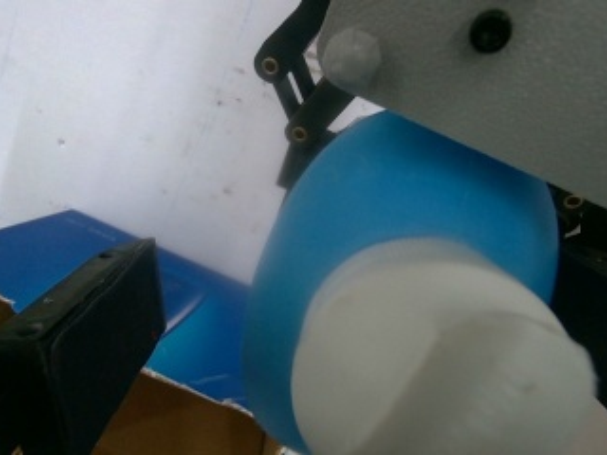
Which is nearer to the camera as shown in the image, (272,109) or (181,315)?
(181,315)

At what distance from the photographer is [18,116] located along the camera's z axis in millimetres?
368

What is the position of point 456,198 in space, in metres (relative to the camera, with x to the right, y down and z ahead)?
(0.027, -0.005, 0.073)

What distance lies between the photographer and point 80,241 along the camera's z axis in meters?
0.334

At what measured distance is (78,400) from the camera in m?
0.067

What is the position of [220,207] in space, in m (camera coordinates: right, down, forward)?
(-0.075, -0.018, 0.378)

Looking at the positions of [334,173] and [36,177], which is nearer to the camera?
[334,173]

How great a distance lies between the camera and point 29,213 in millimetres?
389

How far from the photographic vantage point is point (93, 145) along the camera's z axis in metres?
0.371

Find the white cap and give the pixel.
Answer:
(437, 349)

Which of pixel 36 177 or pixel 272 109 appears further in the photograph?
pixel 36 177

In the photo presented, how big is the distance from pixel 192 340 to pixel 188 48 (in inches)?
9.37

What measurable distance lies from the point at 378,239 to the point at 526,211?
0.030m

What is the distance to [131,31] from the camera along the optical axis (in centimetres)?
34.6

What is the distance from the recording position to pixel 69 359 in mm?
65

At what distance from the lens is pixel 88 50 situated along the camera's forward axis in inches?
13.84

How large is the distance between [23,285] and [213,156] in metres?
0.177

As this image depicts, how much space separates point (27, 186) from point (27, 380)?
393 mm
